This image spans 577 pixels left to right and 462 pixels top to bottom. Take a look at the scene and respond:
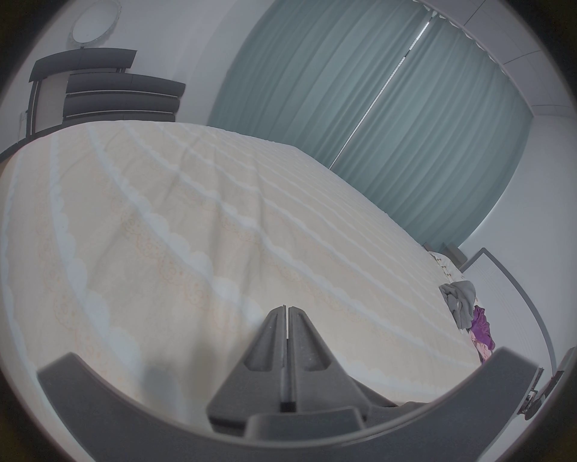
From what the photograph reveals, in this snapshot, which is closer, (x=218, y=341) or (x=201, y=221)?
(x=218, y=341)

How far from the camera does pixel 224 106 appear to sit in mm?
1478

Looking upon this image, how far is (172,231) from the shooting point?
11.9cm

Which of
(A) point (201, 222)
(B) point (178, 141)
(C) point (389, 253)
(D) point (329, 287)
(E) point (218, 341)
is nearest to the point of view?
(E) point (218, 341)

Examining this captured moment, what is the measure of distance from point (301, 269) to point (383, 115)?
1.584 m

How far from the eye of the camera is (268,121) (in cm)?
139.1

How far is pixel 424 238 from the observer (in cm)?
130.4

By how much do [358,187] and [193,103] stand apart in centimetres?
206.6

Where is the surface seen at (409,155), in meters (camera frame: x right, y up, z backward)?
(1.086, 0.680, -1.080)

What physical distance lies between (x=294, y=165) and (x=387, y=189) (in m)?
1.152

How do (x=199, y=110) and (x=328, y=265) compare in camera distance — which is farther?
(x=199, y=110)

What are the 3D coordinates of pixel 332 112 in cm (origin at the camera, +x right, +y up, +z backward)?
(40.7, 106.6, -116.4)

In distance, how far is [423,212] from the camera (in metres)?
1.218

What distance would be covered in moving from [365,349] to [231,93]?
2.263m

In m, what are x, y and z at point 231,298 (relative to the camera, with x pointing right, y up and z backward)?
(-0.042, -0.051, -0.108)

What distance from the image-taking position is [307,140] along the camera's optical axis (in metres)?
1.336

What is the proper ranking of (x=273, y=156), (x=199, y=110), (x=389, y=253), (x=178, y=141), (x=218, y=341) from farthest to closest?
(x=199, y=110) → (x=273, y=156) → (x=389, y=253) → (x=178, y=141) → (x=218, y=341)

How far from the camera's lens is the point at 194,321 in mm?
83

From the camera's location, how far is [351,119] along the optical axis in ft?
3.728

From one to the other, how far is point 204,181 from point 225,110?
6.566 feet

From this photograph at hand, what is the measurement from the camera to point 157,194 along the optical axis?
13.6 centimetres

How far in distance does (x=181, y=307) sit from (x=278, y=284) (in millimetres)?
84

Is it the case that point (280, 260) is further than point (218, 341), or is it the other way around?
point (280, 260)
